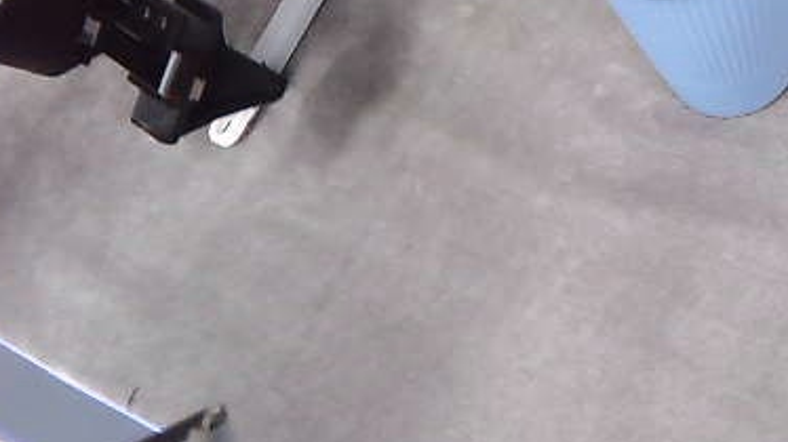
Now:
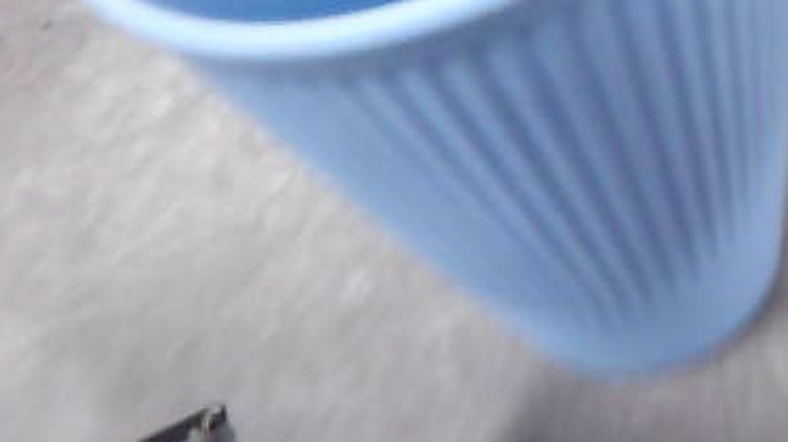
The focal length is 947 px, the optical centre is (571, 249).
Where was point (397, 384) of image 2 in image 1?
[630, 131]
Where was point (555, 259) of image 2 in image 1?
[725, 56]
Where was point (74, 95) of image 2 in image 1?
[414, 10]
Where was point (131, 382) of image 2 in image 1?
[497, 144]
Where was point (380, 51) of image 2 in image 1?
out of view
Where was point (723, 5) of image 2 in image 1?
out of view
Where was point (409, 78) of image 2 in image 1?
out of view
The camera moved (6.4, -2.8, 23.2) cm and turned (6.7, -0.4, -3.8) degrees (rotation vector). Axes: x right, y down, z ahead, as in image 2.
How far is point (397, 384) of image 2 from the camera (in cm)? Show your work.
Match in image 1: (630, 131)
Lens distortion: small
Without the rotation = (630, 131) rotated by (-6.7, 0.4, 3.8) degrees = (640, 247)
Shift in x = 640 − 397 = 243 px
Pixels from centre = 640 − 571 = 69 px
Depth = (focal length × move right − pixels from centre × move ahead) / shift = (947 × 6.4 − 69 × 23.2) / 243 = (6060.8 − 1600.8) / 243 = 4460 / 243 = 18.4 cm
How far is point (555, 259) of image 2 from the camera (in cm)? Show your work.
Match in image 1: (725, 56)
Lens distortion: small
Without the rotation = (725, 56) rotated by (-6.7, 0.4, 3.8) degrees = (738, 180)
Shift in x = 738 − 555 = 183 px
Pixels from centre = 738 − 571 = 167 px
Depth = (focal length × move right − pixels from centre × move ahead) / shift = (947 × 6.4 − 167 × 23.2) / 183 = (6060.8 − 3874.4) / 183 = 2186.4 / 183 = 11.9 cm
